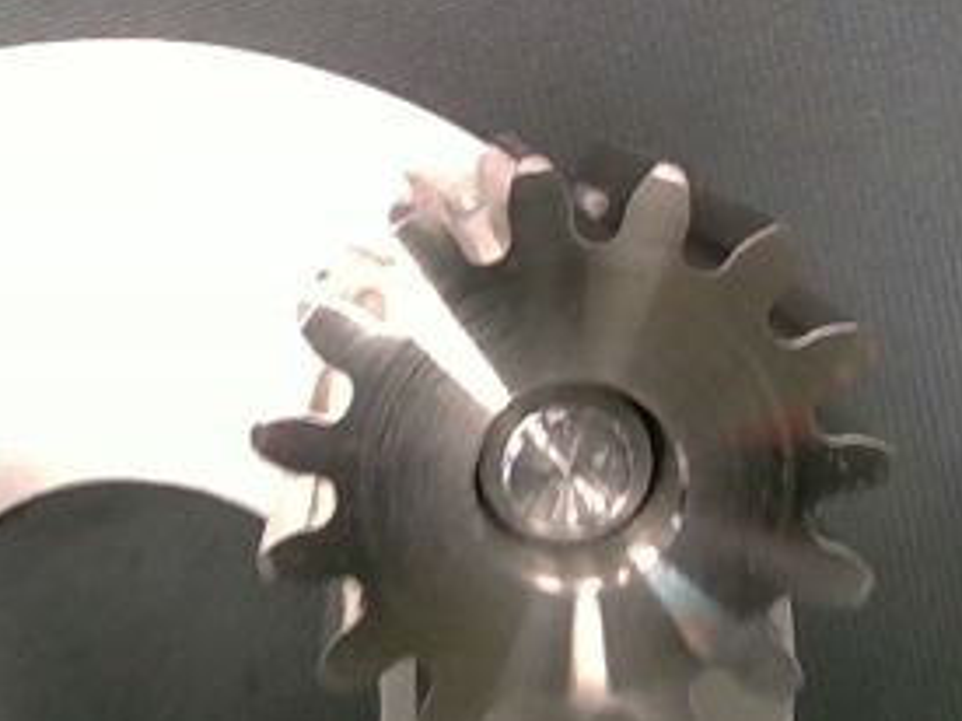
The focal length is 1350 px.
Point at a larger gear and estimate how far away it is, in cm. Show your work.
Position in the image: (575, 460)
Edge pixels: (325, 292), (786, 616)
Apparent span = √((786 - 325)² + (616 - 292)²) = 563 px
Physical span ≈ 4.5 cm
Depth = focal length × physical span / apparent span = 1350 × 4.5 / 563 = 10.8 cm
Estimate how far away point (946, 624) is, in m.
0.152
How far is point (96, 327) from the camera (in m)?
0.133
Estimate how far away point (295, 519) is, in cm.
10.6
